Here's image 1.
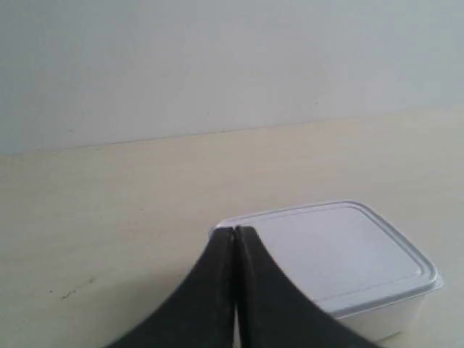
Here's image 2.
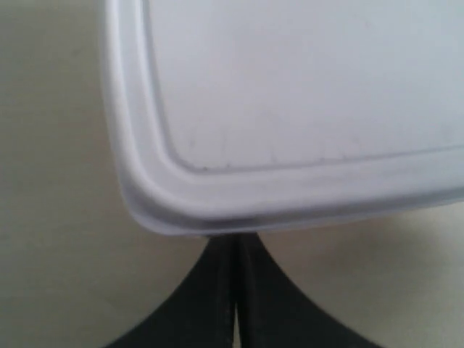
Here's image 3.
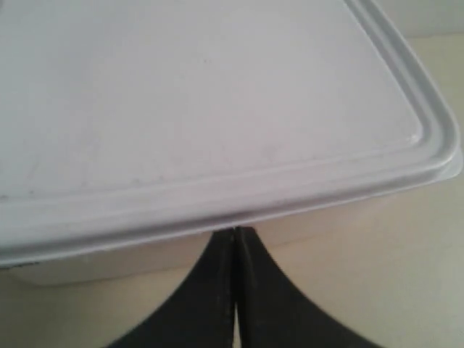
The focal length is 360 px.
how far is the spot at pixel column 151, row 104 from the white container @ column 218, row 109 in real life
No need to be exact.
24 millimeters
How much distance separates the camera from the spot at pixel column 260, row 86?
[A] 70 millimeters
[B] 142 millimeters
B
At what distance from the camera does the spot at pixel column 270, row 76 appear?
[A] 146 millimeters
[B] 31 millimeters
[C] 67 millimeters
A
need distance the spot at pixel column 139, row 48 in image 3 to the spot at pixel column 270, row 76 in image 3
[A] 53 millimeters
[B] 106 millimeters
A
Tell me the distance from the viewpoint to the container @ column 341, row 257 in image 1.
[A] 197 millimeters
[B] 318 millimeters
B
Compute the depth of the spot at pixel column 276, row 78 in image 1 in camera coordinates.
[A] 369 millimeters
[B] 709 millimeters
B
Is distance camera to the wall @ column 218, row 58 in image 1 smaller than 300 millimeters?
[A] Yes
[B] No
B
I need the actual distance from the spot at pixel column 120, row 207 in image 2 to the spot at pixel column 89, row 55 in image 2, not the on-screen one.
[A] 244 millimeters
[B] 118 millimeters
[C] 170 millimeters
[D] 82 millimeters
D
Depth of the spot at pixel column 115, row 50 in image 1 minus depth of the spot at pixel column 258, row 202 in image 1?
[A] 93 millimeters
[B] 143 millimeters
A
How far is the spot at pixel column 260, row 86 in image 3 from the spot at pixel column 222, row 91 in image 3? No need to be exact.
16 millimeters
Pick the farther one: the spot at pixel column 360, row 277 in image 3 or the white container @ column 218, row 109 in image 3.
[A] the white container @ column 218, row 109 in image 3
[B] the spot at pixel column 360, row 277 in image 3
B
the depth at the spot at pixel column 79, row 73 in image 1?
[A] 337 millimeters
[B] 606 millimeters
B
